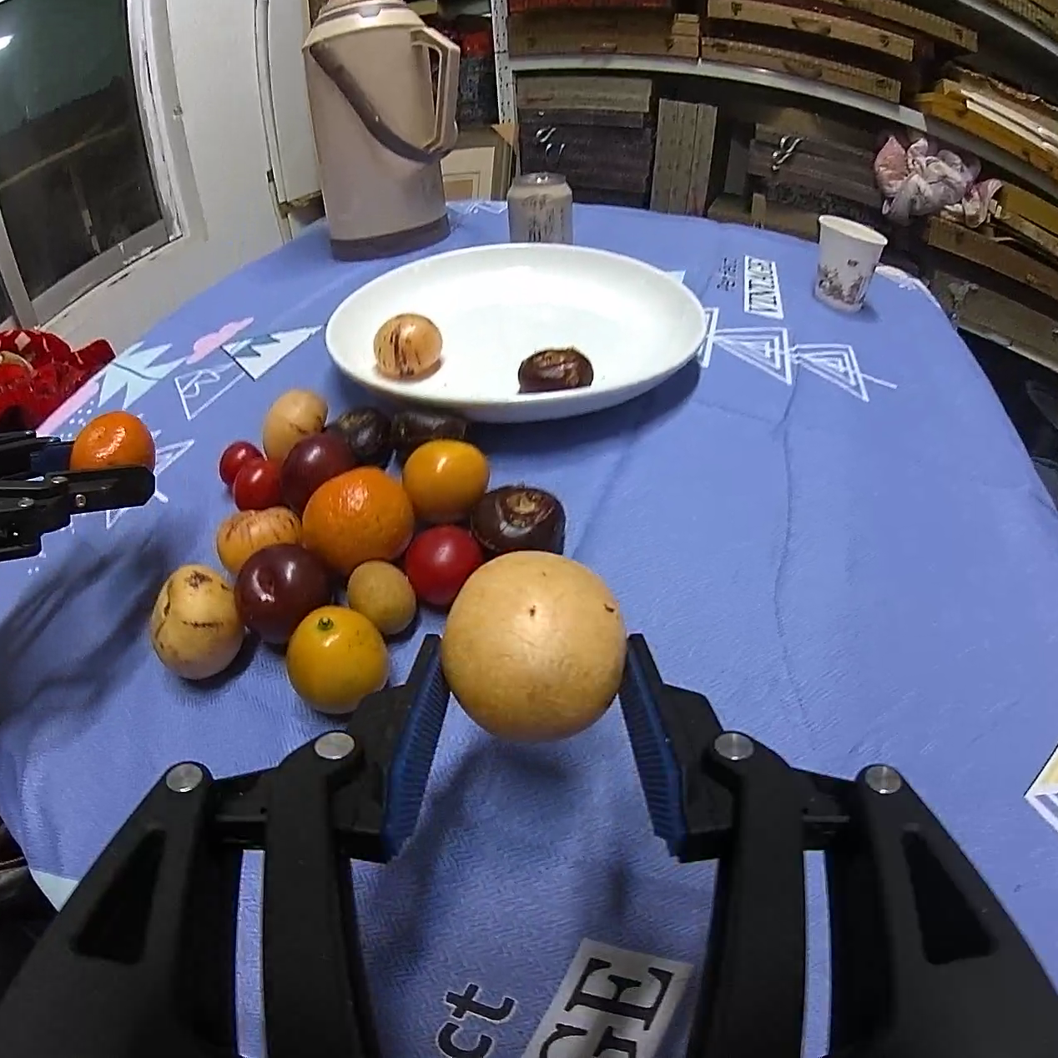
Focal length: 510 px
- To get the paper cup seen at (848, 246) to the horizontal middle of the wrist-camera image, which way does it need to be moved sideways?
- Left
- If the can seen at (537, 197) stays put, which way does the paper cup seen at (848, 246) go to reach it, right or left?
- Left
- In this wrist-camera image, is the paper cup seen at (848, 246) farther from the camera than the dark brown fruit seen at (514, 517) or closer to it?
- Farther
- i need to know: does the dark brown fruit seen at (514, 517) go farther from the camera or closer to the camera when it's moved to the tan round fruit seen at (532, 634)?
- Closer
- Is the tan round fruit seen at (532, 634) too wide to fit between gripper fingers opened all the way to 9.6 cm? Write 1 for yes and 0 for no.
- 0
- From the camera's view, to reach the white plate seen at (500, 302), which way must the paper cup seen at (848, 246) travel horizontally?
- Left
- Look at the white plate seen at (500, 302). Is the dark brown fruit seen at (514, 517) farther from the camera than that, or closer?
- Closer
